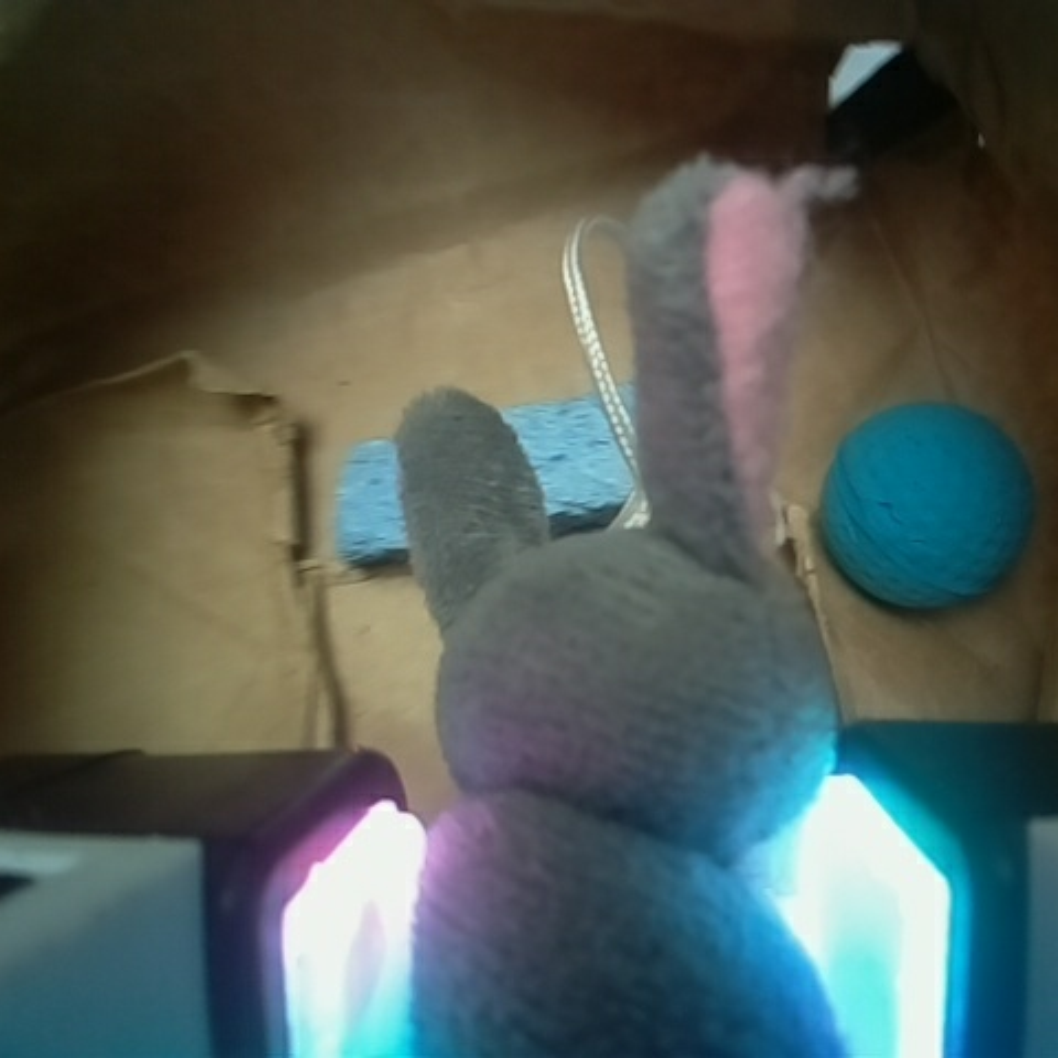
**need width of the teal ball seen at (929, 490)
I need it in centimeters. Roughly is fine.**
~4 centimeters

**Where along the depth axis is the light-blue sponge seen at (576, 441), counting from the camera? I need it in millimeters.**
~153 millimeters

